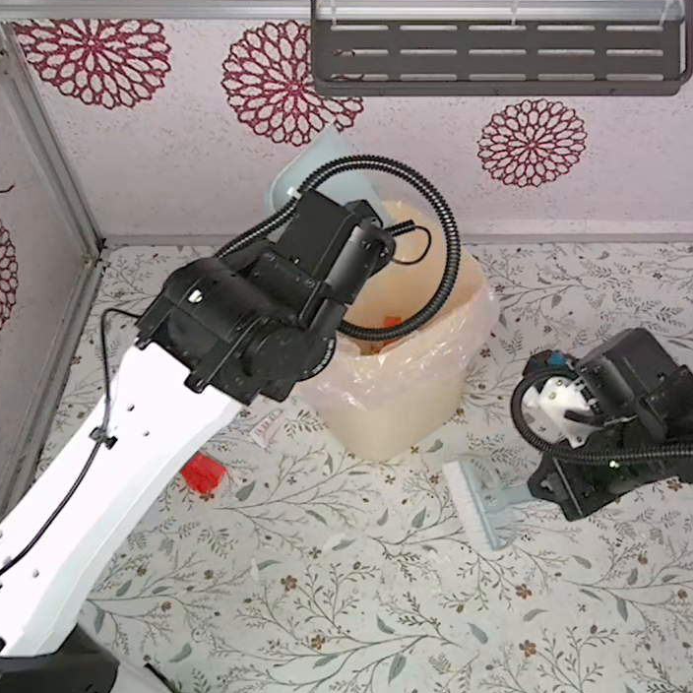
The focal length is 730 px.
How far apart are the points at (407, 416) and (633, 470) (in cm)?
27.9
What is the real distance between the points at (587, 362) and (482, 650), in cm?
42.3
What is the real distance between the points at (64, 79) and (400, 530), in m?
0.777
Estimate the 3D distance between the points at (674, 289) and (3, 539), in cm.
102.5
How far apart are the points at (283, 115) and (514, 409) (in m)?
0.668
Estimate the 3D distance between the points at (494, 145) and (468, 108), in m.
0.085
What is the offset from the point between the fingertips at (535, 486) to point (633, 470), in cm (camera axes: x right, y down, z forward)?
5.7, -4.7, -14.0
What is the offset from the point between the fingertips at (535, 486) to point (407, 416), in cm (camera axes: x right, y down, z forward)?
-13.0, -6.1, 6.7
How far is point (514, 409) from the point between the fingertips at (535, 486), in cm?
16.8
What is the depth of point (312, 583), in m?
0.879
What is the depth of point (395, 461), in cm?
98.2
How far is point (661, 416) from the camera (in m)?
0.552
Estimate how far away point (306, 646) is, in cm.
83.0
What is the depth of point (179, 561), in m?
0.896
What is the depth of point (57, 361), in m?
1.138
